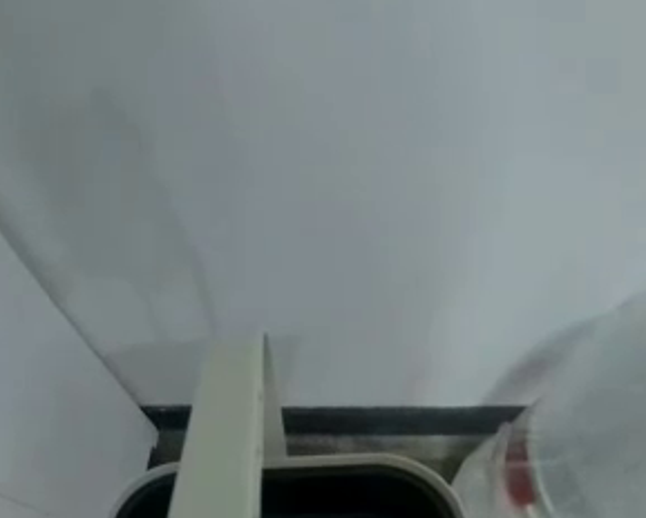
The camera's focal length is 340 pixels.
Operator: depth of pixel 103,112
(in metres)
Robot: around 0.234 m
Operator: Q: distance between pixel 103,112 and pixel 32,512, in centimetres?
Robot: around 42.3 cm
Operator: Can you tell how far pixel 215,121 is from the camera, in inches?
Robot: around 10.1 in
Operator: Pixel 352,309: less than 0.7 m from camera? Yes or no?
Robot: yes
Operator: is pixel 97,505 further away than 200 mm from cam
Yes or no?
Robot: yes
